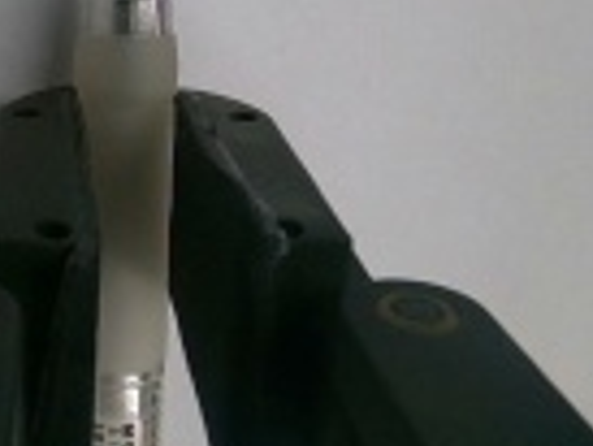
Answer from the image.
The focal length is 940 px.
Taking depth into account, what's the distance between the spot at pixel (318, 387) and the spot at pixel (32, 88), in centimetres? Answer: 3.9
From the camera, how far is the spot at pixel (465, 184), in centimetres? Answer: 19.3
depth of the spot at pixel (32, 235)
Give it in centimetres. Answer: 7.1
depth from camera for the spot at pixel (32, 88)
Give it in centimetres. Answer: 8.9
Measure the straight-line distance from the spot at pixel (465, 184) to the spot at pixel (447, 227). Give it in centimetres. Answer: 0.9
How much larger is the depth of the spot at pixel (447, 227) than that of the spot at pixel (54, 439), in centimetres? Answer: 11.6
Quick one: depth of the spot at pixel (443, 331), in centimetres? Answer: 7.7
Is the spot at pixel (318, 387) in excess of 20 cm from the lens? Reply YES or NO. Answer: NO.
